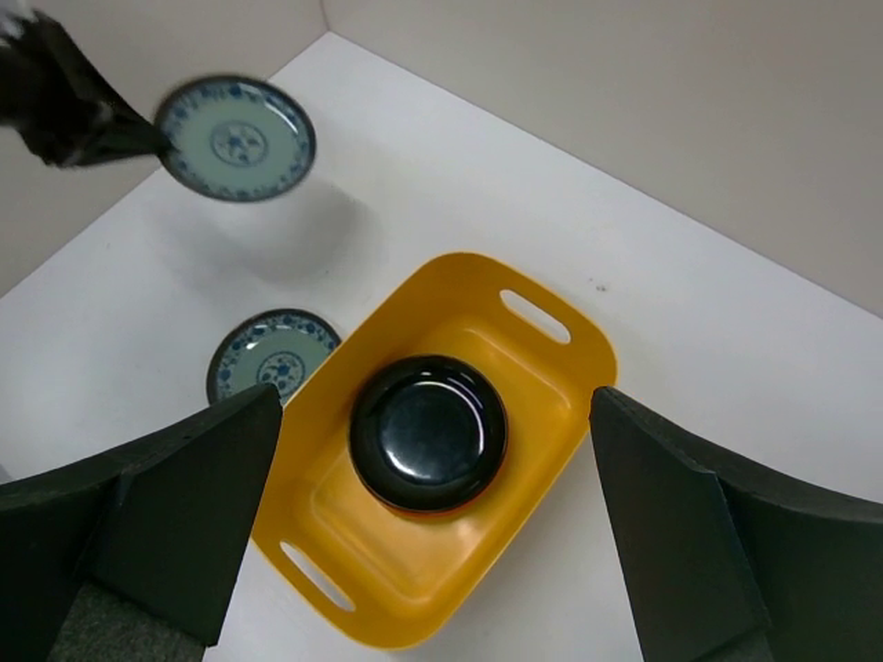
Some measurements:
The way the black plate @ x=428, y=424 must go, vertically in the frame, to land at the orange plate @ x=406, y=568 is down.
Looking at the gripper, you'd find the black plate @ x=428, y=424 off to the left in this shot.
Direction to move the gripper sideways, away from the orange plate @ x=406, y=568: right.
